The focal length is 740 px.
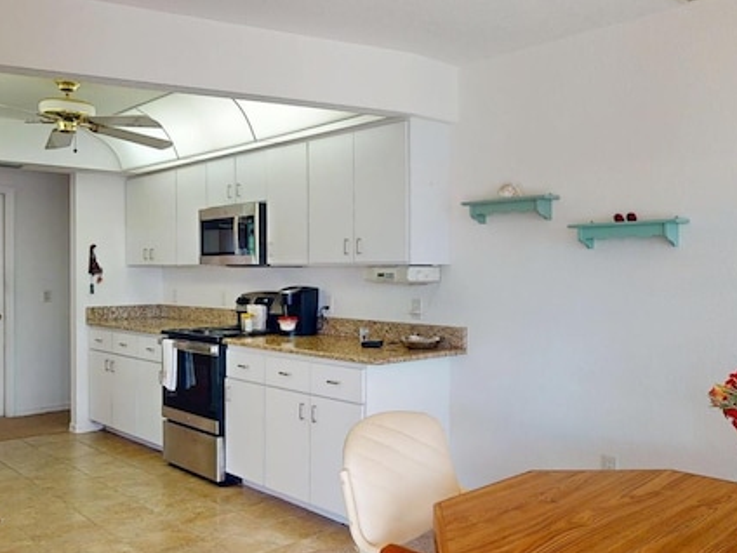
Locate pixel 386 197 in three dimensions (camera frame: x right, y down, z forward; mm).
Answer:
(105, -438, 4080)

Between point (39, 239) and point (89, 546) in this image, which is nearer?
point (89, 546)

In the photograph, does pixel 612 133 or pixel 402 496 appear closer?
pixel 402 496

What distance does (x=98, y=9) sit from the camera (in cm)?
314

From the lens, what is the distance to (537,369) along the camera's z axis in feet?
12.0

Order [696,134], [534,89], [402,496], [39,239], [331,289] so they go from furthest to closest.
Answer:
[39,239], [331,289], [534,89], [696,134], [402,496]

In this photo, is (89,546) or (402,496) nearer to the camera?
(402,496)

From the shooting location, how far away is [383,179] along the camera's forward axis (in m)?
4.09

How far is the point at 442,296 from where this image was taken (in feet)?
13.8

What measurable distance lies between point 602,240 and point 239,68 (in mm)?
1854

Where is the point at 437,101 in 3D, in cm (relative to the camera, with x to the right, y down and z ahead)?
(38, -96, 402)

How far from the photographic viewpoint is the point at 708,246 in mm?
2975

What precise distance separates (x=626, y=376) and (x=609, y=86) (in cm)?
134

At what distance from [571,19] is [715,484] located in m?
2.12

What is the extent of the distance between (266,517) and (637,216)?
2534 mm

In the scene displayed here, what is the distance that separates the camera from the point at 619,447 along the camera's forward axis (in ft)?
10.8

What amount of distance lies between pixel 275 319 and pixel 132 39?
2.31m

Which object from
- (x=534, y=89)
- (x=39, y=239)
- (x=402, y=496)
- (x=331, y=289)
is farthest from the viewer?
(x=39, y=239)

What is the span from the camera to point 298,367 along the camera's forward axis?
4.11m

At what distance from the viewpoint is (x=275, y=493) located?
431cm

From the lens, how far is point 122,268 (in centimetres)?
663

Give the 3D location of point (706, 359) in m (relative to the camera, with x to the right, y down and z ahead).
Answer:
(1.42, 0.35, 2.98)

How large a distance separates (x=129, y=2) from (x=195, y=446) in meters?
2.84
